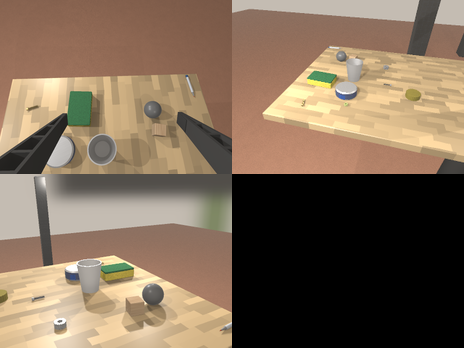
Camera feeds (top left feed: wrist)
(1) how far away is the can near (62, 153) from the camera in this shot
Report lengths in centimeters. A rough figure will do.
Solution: 40
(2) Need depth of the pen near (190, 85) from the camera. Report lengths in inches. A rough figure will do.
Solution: 22
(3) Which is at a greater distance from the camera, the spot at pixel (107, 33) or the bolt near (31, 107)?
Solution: spot at pixel (107, 33)
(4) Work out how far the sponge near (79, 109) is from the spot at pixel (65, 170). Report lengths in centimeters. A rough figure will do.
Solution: 18
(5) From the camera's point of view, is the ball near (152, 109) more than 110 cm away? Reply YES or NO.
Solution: NO
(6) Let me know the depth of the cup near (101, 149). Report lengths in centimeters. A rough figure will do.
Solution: 44
